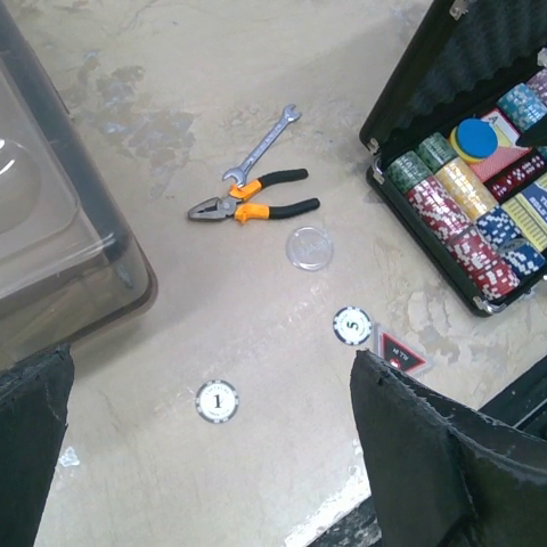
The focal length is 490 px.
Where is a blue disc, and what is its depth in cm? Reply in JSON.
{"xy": [478, 143], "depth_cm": 55.1}
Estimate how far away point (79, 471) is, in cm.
43.0
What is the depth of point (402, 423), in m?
0.10
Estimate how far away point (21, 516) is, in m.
0.11
